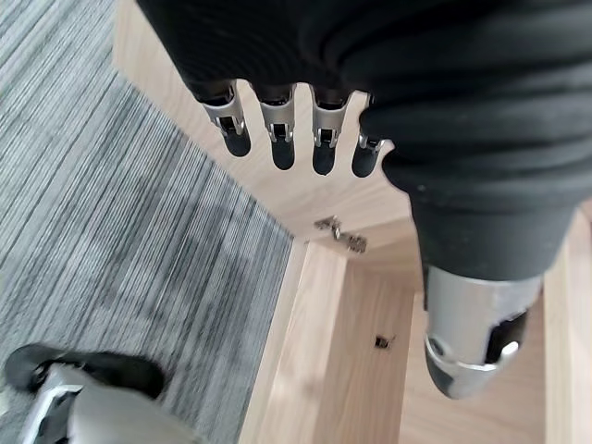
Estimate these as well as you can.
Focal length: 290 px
From where the camera stands, is the spot at pixel (101, 335) or the spot at pixel (46, 358) closer? Answer: The spot at pixel (46, 358).
farther from camera: the spot at pixel (81, 133) or the spot at pixel (306, 76)? Answer: The spot at pixel (81, 133).
I'm checking: the spot at pixel (101, 327) further than 20 cm from the camera? Yes or no? Answer: Yes.
What distance is the spot at pixel (155, 289) from the camera at in centimetres? Answer: 46.0 cm.
Distance of the spot at pixel (155, 289) relative to the spot at pixel (222, 399) in centimetres? Answer: 21.7 cm.
